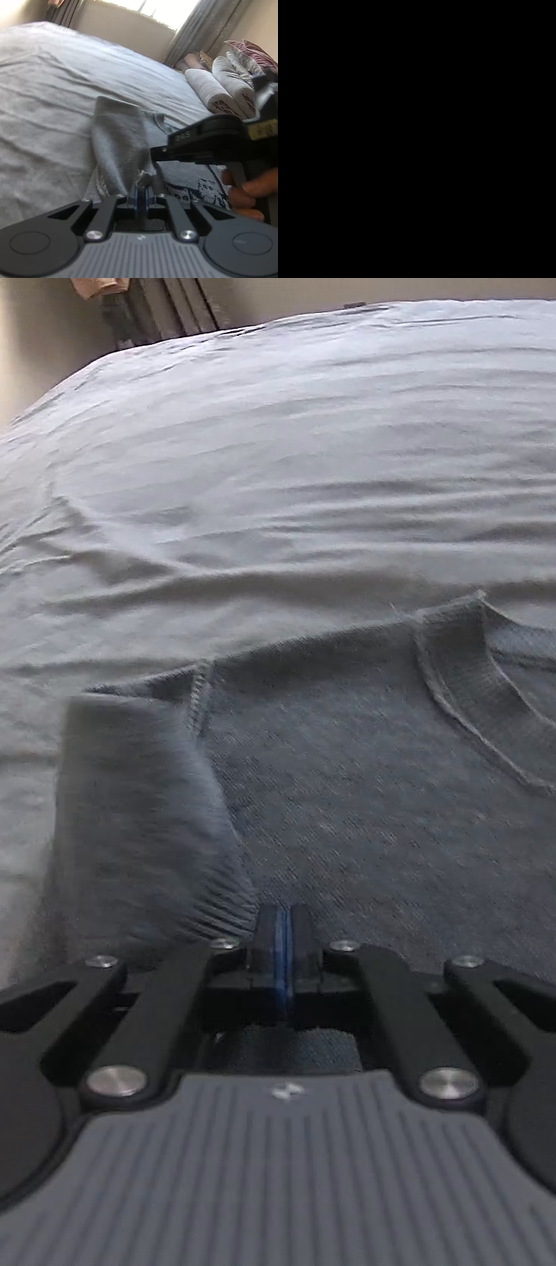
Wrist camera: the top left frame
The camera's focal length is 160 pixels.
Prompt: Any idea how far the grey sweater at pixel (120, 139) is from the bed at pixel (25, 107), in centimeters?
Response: 15.7

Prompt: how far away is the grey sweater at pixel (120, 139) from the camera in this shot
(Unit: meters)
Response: 0.199

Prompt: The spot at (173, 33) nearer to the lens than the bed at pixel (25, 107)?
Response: nope

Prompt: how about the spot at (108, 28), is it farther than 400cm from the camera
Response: nope

